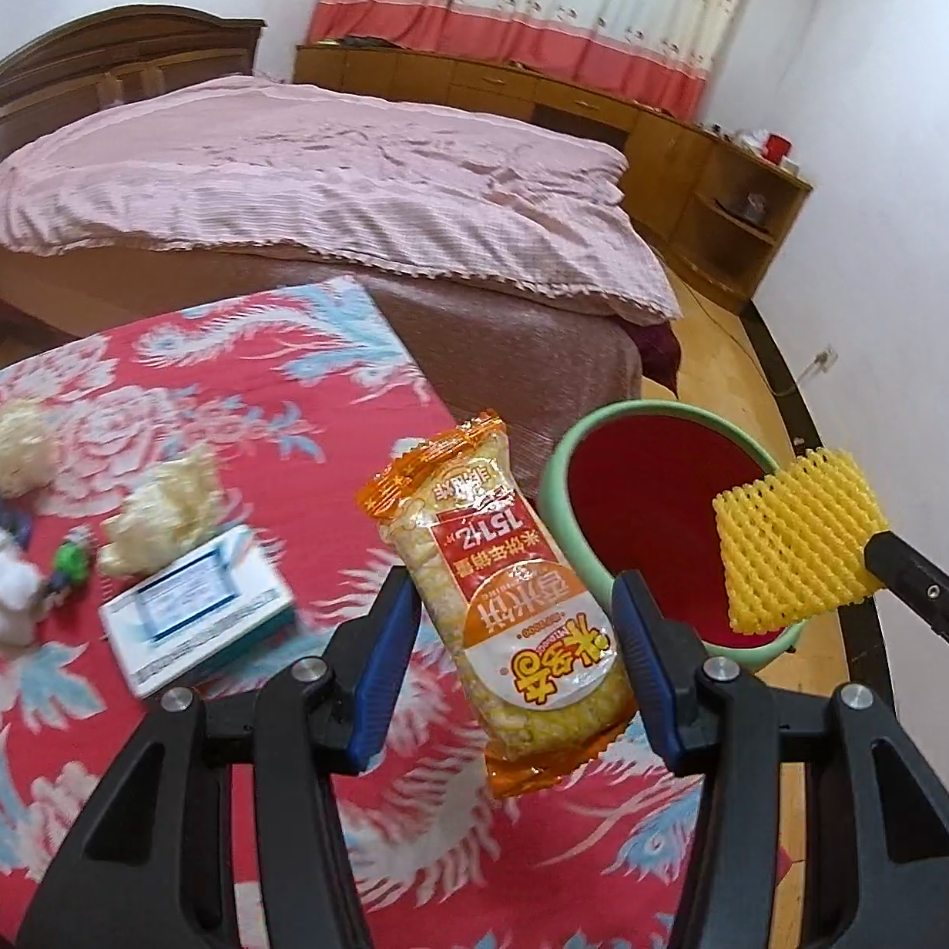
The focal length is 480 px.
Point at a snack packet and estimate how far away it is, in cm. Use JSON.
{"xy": [528, 638], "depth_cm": 10.1}
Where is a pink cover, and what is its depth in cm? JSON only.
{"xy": [233, 192], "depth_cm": 63.4}
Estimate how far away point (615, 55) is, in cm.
216.4
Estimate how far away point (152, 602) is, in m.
0.155
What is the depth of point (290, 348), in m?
0.320
